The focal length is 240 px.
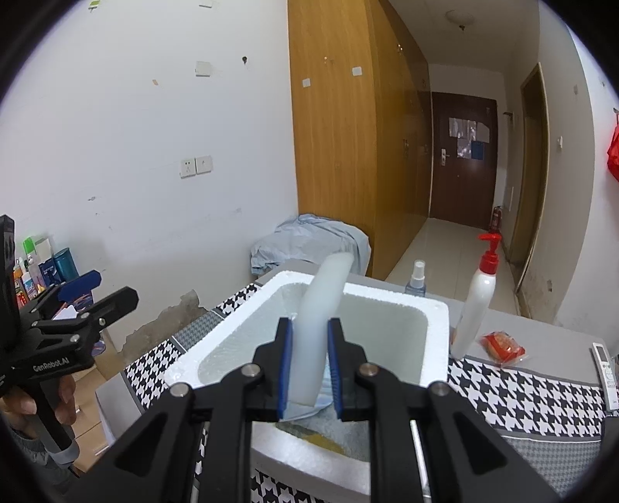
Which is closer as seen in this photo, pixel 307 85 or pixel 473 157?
pixel 307 85

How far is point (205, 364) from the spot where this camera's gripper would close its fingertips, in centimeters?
8.8

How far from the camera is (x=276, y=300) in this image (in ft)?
0.753

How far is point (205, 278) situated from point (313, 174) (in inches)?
37.15

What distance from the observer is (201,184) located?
1033 millimetres

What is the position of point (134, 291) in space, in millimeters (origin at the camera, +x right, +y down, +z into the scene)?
(-131, 21, 141)

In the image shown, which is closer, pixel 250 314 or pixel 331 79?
pixel 250 314

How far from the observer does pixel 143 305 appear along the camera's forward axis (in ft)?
2.985

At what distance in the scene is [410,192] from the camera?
2061 mm

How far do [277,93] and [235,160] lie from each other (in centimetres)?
56.5

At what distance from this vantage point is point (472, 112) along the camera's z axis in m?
2.301

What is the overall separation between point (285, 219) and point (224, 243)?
519 mm

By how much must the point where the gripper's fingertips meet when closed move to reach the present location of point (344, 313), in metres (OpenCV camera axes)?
(0.033, 0.013, 0.100)

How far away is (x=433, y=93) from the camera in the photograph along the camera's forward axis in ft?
8.242

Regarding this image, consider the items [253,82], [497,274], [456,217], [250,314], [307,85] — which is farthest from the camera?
[456,217]

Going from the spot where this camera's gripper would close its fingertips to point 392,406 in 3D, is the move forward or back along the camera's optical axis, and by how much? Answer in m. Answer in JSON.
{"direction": "back", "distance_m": 0.070}

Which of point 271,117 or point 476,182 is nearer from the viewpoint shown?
point 271,117

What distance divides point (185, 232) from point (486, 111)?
12.817 feet

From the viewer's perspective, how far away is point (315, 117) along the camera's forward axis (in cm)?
130.5

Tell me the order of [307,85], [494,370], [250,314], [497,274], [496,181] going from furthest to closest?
[496,181] → [497,274] → [307,85] → [494,370] → [250,314]

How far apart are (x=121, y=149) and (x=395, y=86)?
68.17 inches

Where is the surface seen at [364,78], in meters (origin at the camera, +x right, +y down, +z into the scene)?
(0.309, -1.048, 1.017)

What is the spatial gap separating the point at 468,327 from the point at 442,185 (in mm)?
3585

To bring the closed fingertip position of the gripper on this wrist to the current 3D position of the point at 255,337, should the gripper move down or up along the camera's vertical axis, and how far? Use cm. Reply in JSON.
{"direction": "down", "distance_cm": 3.0}

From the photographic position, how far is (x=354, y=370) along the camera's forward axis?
82 millimetres

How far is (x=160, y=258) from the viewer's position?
3.102ft

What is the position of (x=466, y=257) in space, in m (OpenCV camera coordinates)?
(1.698, -0.061, 2.177)
